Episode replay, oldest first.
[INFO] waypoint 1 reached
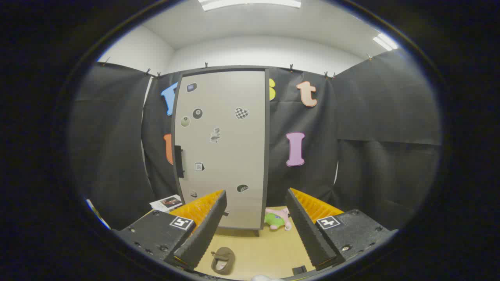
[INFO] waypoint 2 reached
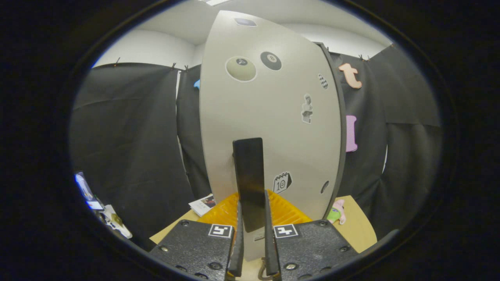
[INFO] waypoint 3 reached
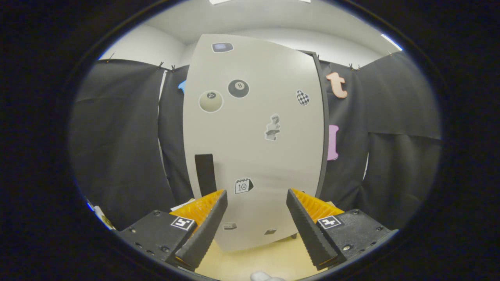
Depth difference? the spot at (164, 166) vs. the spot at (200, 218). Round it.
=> 31 in
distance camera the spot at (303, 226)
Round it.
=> 3 in
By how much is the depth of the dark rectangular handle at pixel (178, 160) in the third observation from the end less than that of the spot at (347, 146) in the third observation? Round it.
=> 16 in
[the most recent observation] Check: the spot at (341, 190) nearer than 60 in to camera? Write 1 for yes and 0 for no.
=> 1
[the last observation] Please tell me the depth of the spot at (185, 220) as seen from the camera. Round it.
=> 3 in
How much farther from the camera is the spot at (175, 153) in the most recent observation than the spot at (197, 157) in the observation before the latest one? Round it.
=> 7 in
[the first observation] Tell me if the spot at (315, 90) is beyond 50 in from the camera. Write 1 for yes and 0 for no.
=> 0
